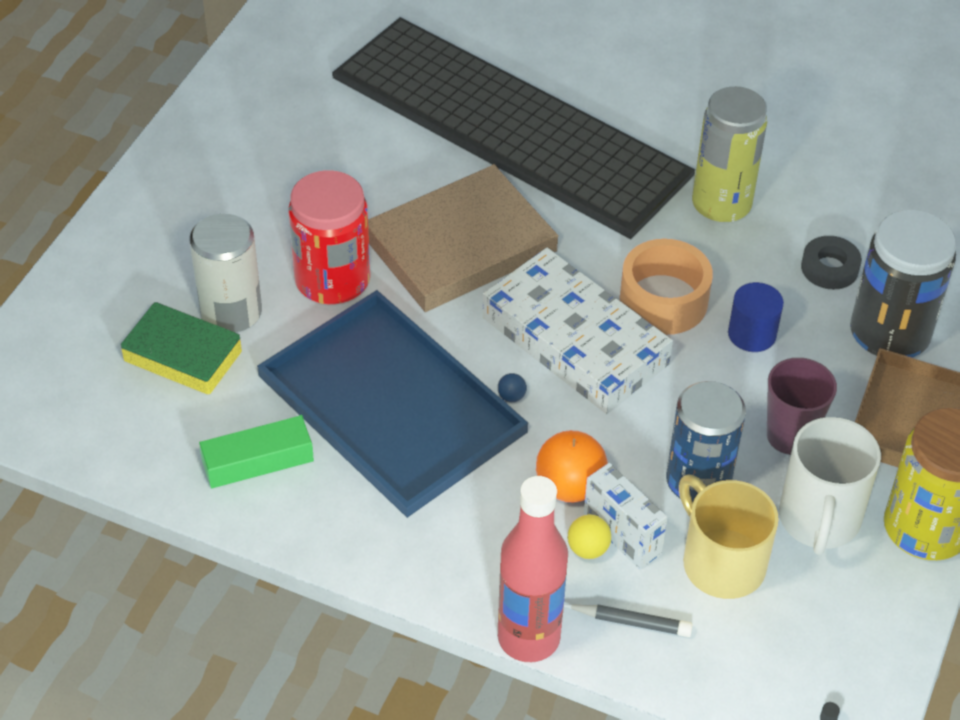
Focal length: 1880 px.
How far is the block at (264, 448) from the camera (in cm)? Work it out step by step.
Real size ≈ 10.7 cm
Endpoints: (204, 465), (309, 437)
Size in the image = sqrt((309 - 204)^2 + (465 - 437)^2) = 109 px
Depth = focal length * real size / size in the image = 1880 * 10.7 / 109 = 184.6 cm
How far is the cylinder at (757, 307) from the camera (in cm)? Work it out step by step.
Real size ≈ 7.4 cm
Endpoints: (748, 351), (762, 283)
Size in the image = sqrt((762 - 748)^2 + (351 - 283)^2) = 69 px
Depth = focal length * real size / size in the image = 1880 * 7.4 / 69 = 201.6 cm
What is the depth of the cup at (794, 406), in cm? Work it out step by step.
Real size ≈ 6.0 cm
Endpoints: (767, 406), (829, 406)
Size in the image = 829 - 767 = 62 px
Depth = focal length * real size / size in the image = 1880 * 6.0 / 62 = 181.9 cm
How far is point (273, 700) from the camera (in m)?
2.568
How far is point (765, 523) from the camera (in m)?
1.797
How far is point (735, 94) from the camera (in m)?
2.032
